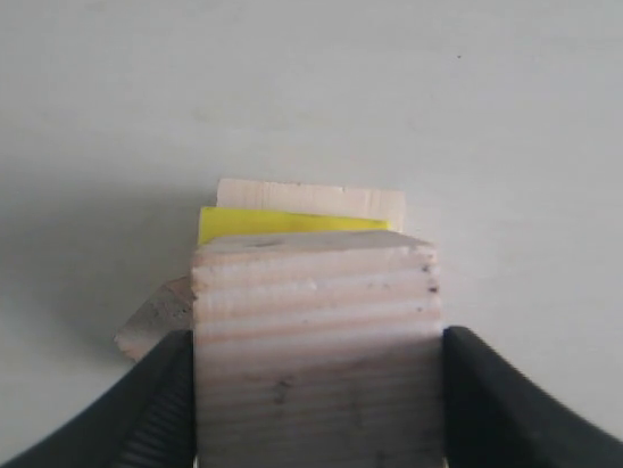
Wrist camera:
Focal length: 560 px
distance camera the surface at 430,11
1: 0.162 metres
2: 0.315 metres
-> 2
Check: the surface at 483,337 nearer than 0.19 metres to camera?
1: Yes
2: No
-> 2
Less than 0.2 metres from the camera: is that where the surface at 523,367 is?
1: Yes
2: No
-> 2
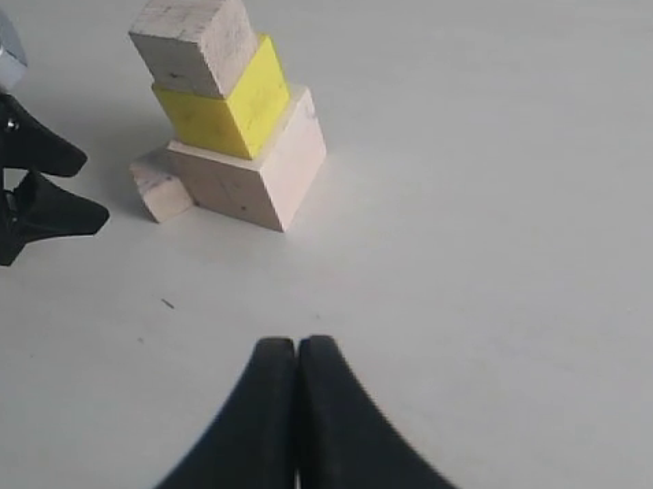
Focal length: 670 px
distance camera the surface at 455,404
1: 0.231 metres
2: 0.434 metres
-> 2
Check: the surface at 329,196 nearer than 1 metre to camera?
1: No
2: Yes
-> 2
Less than 1 metre from the camera: is that where the surface at 559,377 is?
1: Yes
2: No
-> 1
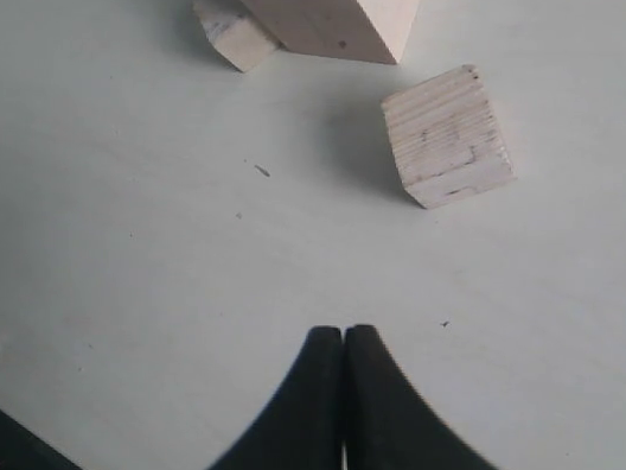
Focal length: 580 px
distance camera the surface at 126,1
1: 0.106 metres
2: 1.005 metres
3: 0.474 metres
4: 0.224 metres
-> 3
Check: the surface at 451,122 nearer than 0.5 metres to camera?
1: Yes
2: No
-> 1
Less than 0.2 metres from the camera: is that where the surface at 288,279 is?
1: Yes
2: No
-> 2
